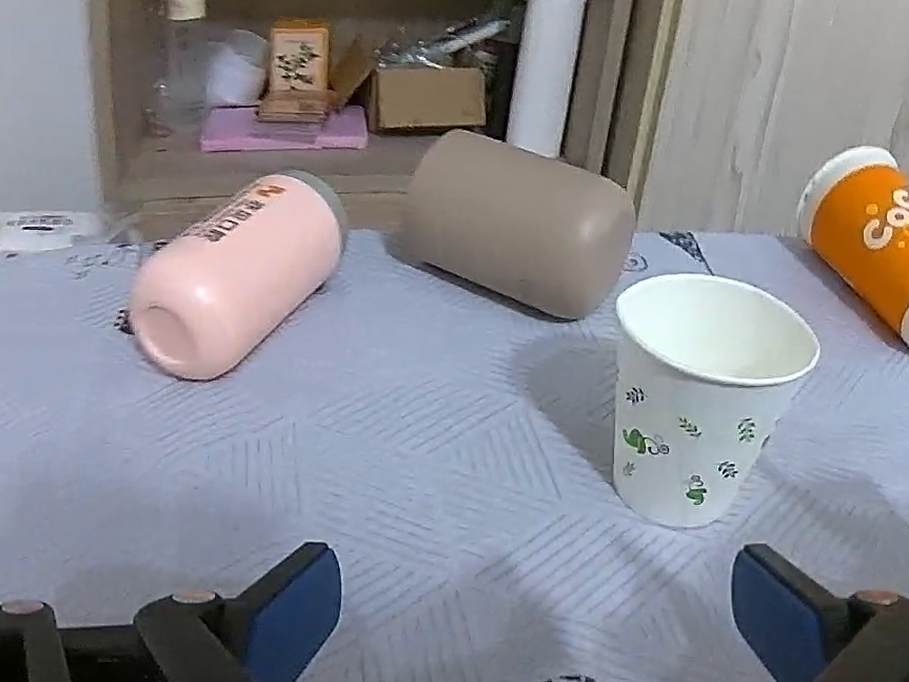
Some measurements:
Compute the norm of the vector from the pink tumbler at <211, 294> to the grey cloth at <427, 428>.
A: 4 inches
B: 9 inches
A
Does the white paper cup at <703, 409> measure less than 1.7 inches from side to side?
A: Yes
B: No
B
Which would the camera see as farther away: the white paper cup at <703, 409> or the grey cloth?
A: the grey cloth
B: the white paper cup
A
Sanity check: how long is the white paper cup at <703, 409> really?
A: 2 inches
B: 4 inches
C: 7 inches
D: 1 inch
B
